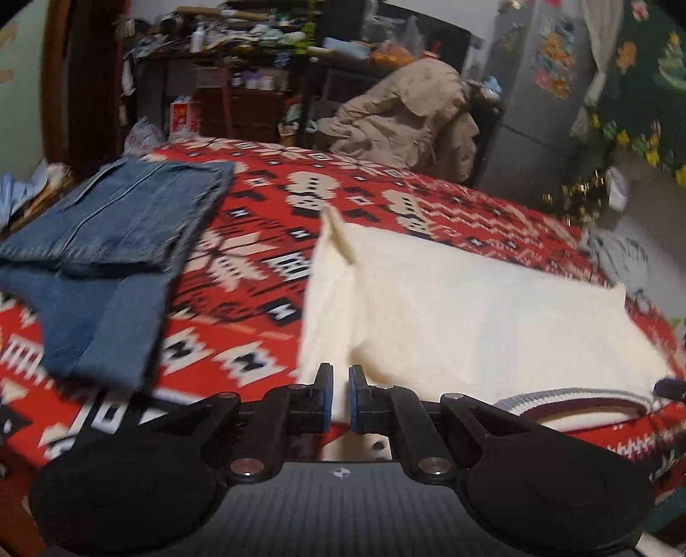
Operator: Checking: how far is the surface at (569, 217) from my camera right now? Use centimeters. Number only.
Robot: 124.3
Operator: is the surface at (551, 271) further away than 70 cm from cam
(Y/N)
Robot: N
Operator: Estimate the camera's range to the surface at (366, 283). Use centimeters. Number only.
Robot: 22.5
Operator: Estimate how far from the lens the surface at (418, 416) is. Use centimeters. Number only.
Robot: 8.4
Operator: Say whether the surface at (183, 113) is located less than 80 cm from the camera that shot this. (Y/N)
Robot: N
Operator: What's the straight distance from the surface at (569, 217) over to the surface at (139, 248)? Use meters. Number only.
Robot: 1.686
